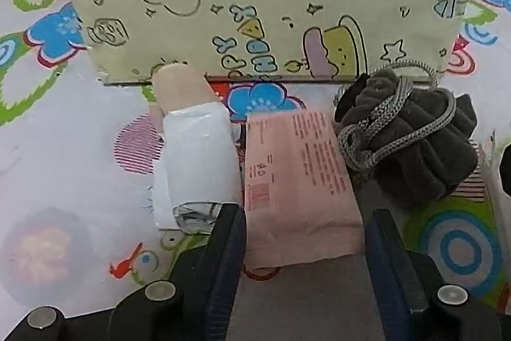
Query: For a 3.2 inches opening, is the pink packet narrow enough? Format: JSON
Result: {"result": true}
